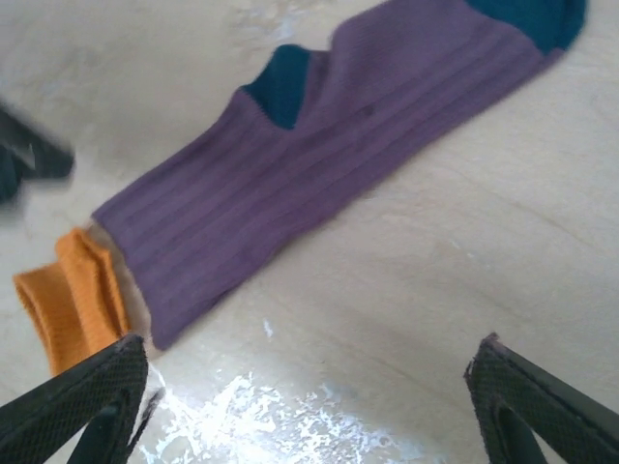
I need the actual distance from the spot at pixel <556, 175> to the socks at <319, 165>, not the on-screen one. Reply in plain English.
Looks like 11.0 centimetres.
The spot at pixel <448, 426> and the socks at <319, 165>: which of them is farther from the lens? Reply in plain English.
The socks at <319, 165> is further.
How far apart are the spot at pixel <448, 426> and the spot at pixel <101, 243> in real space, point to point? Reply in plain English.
It's about 20.3 centimetres.
